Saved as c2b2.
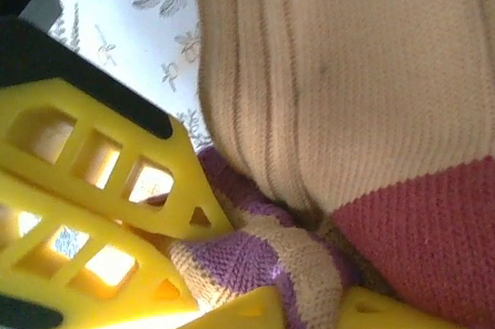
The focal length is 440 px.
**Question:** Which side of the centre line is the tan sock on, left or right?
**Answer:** Right.

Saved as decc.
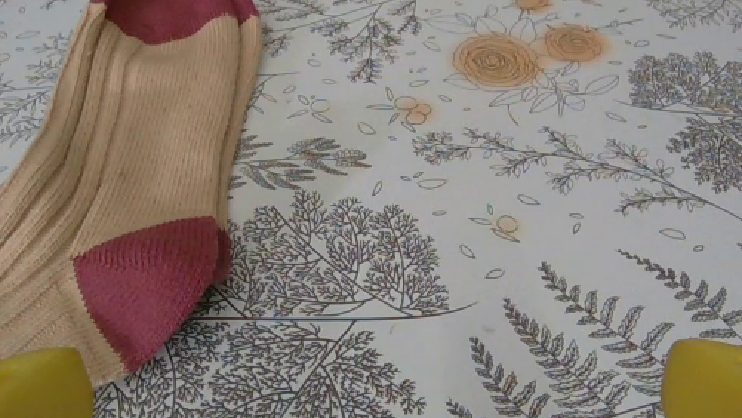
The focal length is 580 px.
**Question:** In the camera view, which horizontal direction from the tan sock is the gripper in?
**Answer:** Right.

